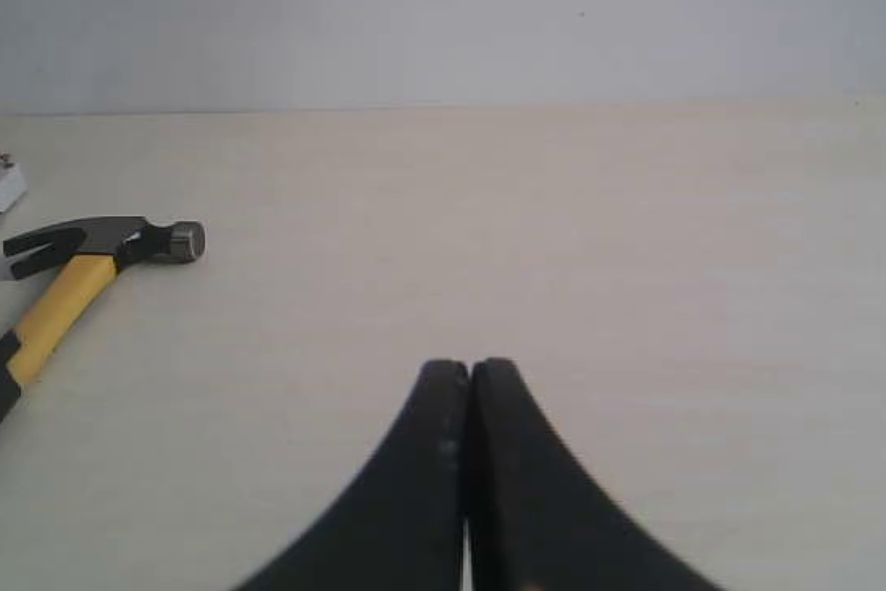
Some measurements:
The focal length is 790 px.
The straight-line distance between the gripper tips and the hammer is 0.416 metres.
